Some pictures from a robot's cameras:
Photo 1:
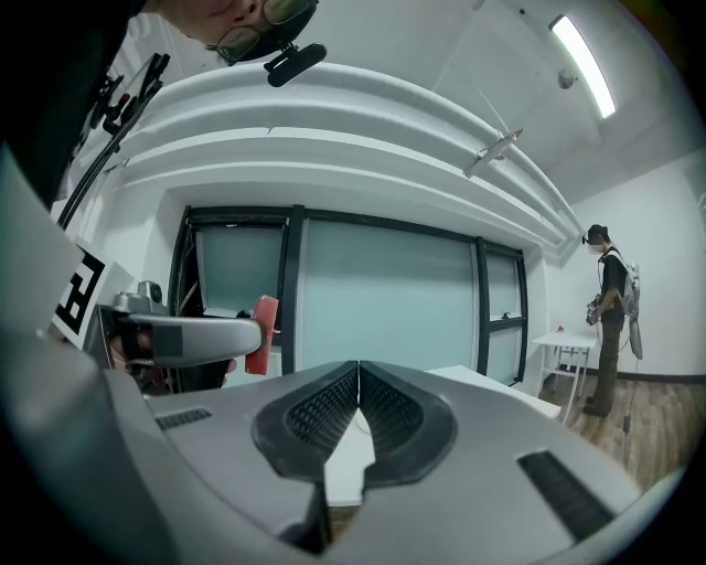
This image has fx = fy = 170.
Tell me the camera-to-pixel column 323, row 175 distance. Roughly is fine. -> around 81 centimetres
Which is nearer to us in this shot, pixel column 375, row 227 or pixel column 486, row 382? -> pixel column 486, row 382
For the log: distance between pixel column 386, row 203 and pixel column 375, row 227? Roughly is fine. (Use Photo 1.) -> around 24 centimetres
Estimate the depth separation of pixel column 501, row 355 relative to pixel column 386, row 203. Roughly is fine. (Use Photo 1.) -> around 43 centimetres
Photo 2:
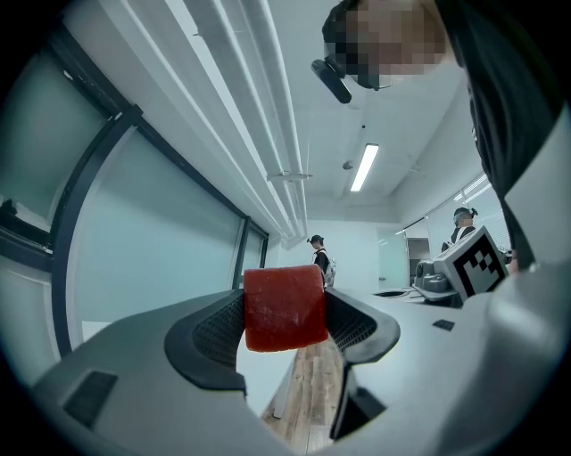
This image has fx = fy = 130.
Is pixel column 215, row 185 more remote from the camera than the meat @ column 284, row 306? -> yes
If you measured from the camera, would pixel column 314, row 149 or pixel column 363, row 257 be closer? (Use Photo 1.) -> pixel column 314, row 149
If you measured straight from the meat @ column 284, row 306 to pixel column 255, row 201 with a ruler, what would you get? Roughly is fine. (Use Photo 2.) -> around 142 centimetres
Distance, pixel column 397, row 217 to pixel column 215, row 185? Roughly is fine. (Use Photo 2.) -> around 458 centimetres
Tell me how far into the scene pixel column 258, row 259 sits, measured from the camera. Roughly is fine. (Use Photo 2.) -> around 249 centimetres
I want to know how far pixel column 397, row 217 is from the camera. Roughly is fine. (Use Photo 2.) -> around 337 centimetres
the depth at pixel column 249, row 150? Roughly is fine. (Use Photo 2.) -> around 96 centimetres
